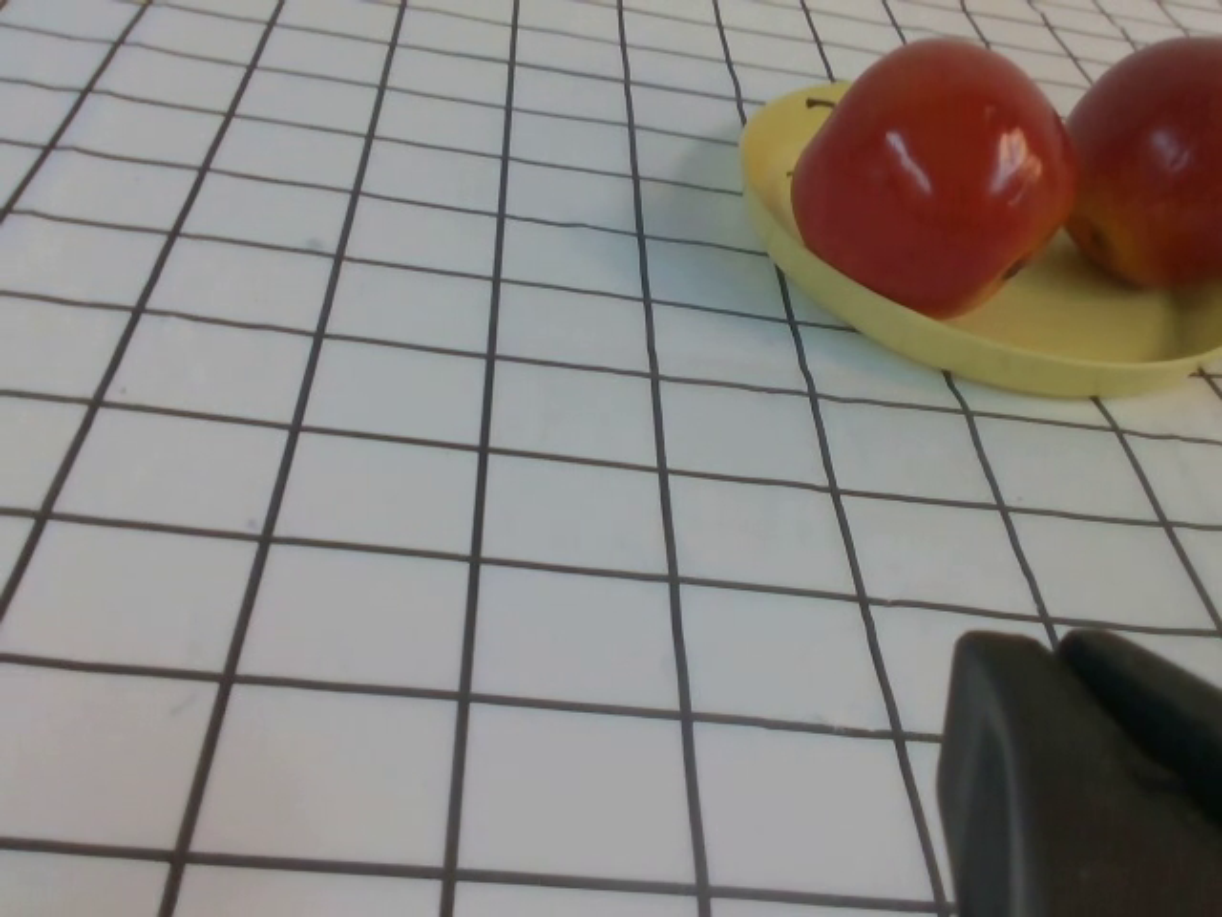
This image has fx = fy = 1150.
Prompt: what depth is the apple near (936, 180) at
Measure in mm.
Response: That's 329 millimeters.

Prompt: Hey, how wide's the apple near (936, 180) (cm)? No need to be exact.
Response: My estimate is 7 centimeters.

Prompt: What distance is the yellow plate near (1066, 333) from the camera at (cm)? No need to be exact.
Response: It's 39 centimeters away.

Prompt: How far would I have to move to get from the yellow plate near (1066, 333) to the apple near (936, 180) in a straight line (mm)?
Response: About 91 millimeters.

